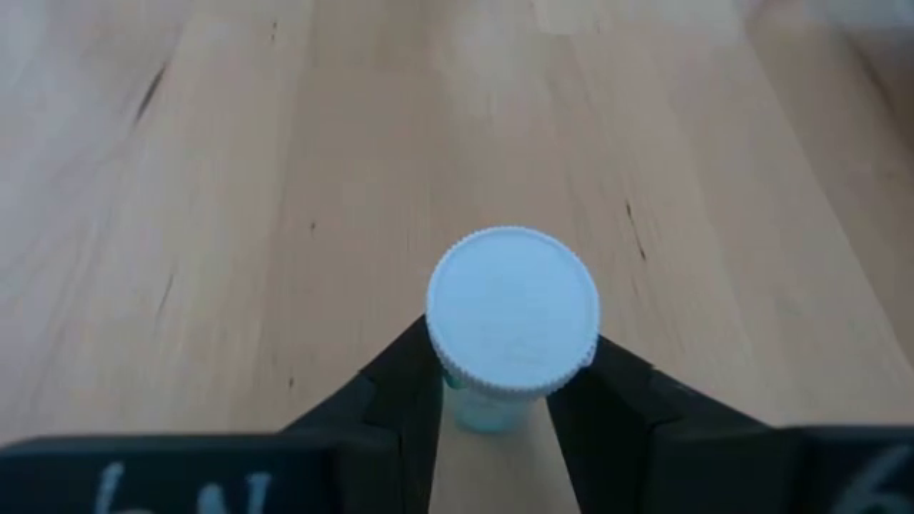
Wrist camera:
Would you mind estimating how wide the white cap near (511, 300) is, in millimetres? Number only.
26

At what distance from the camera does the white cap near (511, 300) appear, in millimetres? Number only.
70

